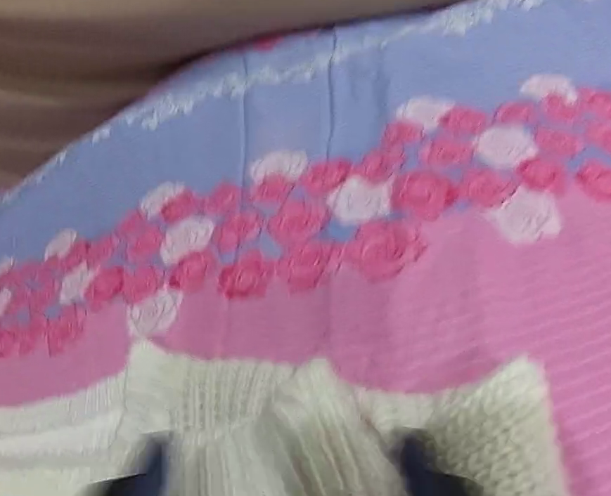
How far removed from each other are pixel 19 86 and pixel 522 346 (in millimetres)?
610

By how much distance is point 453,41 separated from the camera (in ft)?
1.05

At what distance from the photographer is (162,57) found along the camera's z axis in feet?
1.55

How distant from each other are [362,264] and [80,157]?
32.7 centimetres

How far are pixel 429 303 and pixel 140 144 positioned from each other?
0.30 metres

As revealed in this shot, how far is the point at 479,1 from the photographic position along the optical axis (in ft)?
1.17

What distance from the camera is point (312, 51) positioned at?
40.1cm

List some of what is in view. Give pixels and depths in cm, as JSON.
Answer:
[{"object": "quilt", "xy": [597, 318], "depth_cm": 14.1}]

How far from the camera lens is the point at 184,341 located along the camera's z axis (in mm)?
199

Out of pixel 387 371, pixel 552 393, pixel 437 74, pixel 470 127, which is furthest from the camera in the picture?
pixel 437 74

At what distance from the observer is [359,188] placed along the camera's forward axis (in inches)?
9.30

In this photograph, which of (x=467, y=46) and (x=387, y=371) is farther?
(x=467, y=46)

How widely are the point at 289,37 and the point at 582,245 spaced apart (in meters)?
0.38

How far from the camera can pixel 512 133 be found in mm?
231

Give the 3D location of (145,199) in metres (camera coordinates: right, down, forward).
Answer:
(-0.120, -0.040, 0.314)

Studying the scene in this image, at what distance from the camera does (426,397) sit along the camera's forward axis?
0.14m

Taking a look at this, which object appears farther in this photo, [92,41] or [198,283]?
[92,41]

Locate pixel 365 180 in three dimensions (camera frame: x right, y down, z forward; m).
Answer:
(0.033, -0.038, 0.239)
